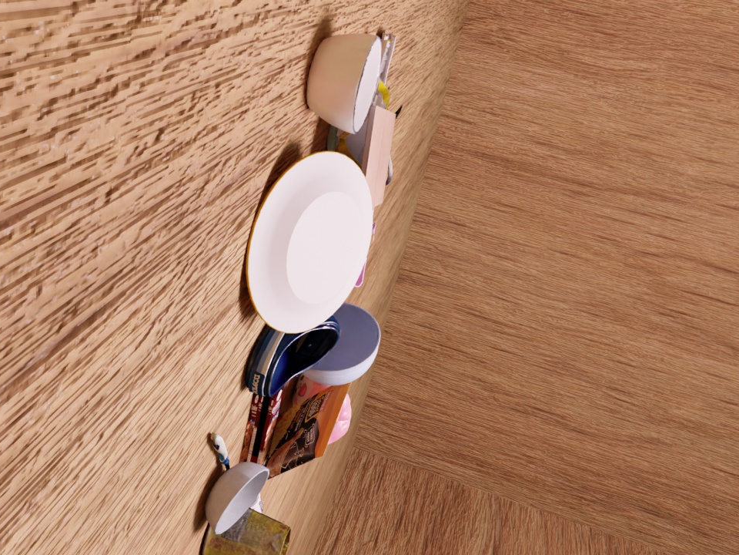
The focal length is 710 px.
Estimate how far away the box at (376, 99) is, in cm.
102.8
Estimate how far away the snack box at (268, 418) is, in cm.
107.1
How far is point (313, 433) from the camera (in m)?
1.139
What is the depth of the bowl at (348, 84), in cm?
85.0
